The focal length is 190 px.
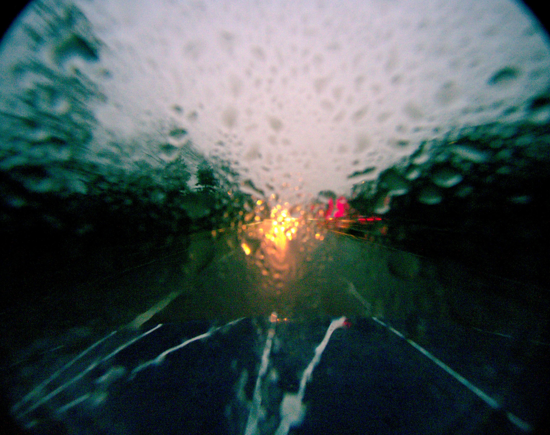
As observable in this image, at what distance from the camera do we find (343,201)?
2142cm

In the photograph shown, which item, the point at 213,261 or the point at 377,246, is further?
the point at 377,246

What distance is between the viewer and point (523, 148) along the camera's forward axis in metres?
20.6

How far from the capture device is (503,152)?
73.5 feet

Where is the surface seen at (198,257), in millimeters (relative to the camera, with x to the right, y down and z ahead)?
(-3734, 1809, 9332)

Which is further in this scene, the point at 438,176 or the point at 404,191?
the point at 404,191

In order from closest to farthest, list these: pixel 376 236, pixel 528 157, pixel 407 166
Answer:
pixel 376 236, pixel 528 157, pixel 407 166

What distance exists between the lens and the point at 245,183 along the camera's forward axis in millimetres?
50769

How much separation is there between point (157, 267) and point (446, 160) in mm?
38755

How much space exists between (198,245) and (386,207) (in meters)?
45.9

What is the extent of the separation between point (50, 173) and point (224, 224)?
1392 inches

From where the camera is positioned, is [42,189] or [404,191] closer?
[42,189]

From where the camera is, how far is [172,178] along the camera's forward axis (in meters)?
27.1

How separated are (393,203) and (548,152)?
80.6 ft

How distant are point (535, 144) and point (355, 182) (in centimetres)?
1795

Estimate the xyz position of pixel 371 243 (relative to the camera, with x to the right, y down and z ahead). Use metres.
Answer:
(5.73, 1.41, 11.65)

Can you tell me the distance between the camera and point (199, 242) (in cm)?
1491

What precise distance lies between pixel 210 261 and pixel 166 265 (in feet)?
5.72

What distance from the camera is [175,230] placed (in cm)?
2725

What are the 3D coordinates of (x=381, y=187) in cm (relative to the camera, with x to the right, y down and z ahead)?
(2663, -827, 4893)

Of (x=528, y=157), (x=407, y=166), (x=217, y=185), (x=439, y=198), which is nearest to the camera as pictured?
(x=528, y=157)

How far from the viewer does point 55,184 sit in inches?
298

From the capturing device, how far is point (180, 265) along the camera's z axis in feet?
25.2
